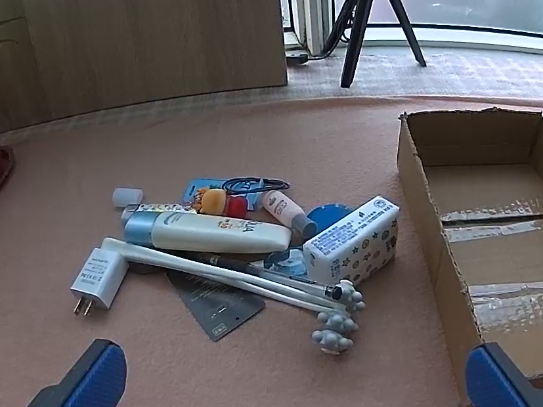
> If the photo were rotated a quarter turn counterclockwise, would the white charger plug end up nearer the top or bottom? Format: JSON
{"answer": "bottom"}
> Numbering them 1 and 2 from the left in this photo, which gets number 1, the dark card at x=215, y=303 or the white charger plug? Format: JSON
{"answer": "the white charger plug"}
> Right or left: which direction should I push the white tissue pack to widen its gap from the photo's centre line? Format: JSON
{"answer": "right"}
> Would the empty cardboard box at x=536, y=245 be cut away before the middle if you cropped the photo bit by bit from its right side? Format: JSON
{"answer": "yes"}
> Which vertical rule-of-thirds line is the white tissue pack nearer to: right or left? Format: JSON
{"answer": "right"}
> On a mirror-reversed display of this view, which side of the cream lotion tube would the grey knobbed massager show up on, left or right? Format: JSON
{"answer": "left"}
